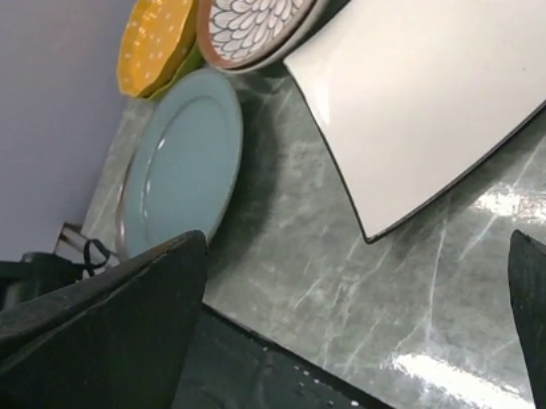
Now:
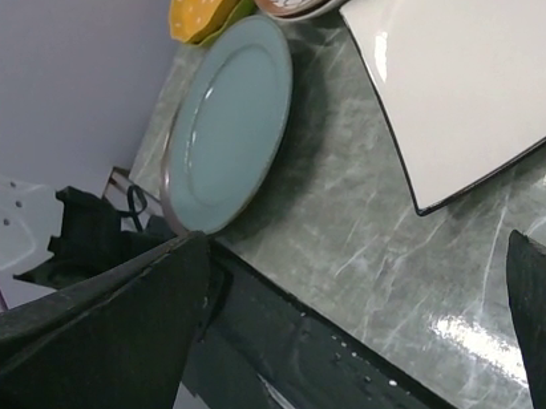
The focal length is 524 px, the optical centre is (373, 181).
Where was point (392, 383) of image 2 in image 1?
[354, 403]
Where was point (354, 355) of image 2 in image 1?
[316, 382]
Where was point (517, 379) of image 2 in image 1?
[466, 385]
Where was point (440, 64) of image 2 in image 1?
[378, 106]
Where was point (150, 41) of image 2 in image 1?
[98, 97]
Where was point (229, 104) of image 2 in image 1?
[181, 153]
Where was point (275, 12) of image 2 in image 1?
[223, 65]
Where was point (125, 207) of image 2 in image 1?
[81, 261]
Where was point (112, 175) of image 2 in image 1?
[63, 232]
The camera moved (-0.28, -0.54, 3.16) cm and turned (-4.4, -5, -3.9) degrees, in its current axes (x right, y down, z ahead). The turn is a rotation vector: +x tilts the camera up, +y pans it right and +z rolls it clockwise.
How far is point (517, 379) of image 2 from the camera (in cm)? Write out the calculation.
Match in image 1: (466, 385)
Lens distortion: small
With the camera's turn undone = (466, 385) rotated by (4.4, 5, 3.9) degrees = (498, 350)
Parallax in y = 350 - 379 = -29 px
Pixels from centre = 350 - 181 = 169 px
Depth = (focal length · move down - pixels from centre · move ahead) / parallax = (524 · (-0.54) - 169 · 3.16) / (-29) = (-282.96 - 534.04) / (-29) = -817 / (-29) = 28.2 cm
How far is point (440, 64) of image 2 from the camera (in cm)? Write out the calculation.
Match in image 1: (378, 106)
Lens distortion: small
With the camera's turn undone = (378, 106) rotated by (4.4, 5, 3.9) degrees = (431, 66)
Parallax in x = 431 - 440 = -9 px, too small to triangulate
Estimated depth ≈ 36.0 cm
